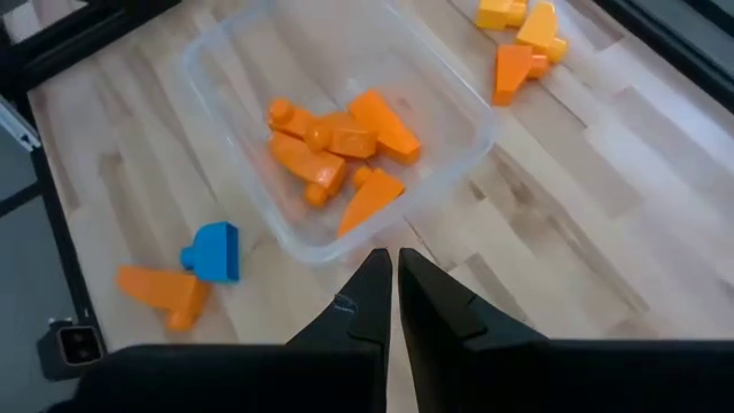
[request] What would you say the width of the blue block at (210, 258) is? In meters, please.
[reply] 0.063 m
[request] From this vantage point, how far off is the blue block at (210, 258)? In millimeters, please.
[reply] 400 mm
